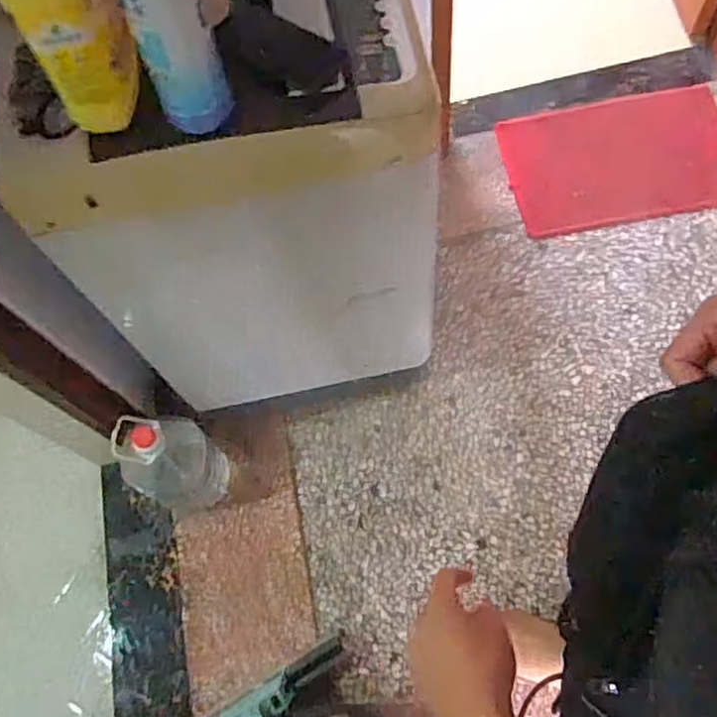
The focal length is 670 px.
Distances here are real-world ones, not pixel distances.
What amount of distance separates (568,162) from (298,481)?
1.151 m

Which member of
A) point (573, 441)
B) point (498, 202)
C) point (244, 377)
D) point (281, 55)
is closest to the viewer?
point (281, 55)

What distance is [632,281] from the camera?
1.602m

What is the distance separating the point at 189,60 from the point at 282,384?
78.3 centimetres

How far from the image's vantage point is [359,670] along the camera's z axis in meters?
1.310

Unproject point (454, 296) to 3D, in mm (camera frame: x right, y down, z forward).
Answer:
(235, -150, 1613)

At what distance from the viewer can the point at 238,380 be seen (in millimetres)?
1319

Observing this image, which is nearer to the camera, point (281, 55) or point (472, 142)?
point (281, 55)

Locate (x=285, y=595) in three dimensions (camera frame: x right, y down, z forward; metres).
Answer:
(-0.152, 0.496, 1.390)

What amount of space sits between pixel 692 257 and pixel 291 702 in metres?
1.341

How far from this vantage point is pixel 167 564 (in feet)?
4.715

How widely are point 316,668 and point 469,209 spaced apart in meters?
1.106

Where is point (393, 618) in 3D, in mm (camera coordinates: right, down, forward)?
(72, 530, 1349)

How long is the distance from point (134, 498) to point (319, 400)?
46.0 cm

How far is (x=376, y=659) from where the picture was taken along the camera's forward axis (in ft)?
4.333

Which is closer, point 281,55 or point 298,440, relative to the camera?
point 281,55

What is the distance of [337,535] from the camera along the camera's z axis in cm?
142.5

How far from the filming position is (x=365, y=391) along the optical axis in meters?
1.548

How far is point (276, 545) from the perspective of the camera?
56.25 inches

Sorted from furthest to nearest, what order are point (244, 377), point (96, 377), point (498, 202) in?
point (498, 202), point (244, 377), point (96, 377)

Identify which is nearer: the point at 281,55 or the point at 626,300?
the point at 281,55

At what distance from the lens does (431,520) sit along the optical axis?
1426 mm

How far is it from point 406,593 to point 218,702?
42.7 centimetres
